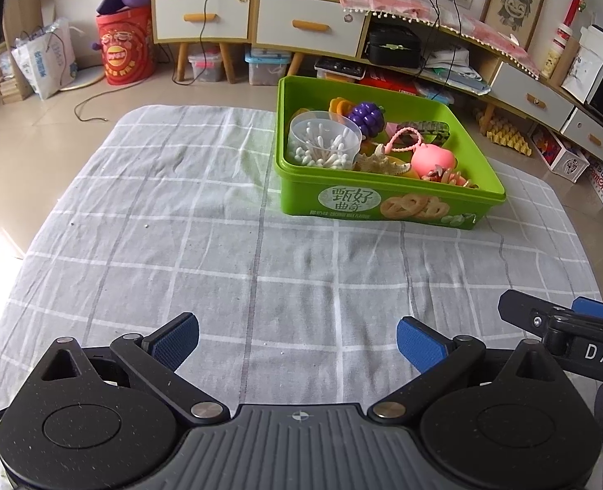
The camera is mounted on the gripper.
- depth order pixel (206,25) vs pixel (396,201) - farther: pixel (206,25)
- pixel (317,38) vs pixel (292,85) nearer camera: pixel (292,85)
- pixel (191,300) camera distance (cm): 24.3
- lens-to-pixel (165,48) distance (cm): 110.8
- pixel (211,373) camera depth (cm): 21.0
